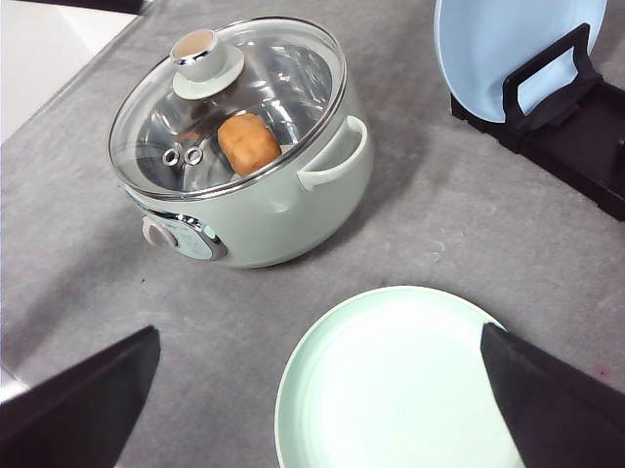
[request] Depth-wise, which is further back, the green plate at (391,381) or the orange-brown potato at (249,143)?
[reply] orange-brown potato
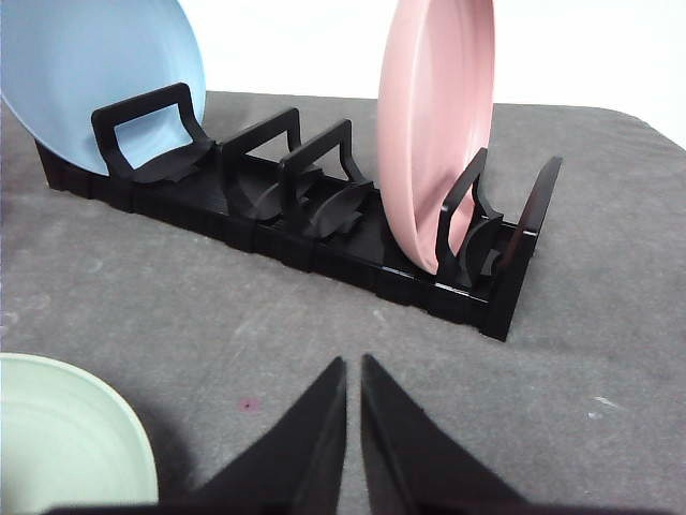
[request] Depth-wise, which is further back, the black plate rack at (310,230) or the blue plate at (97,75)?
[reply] blue plate
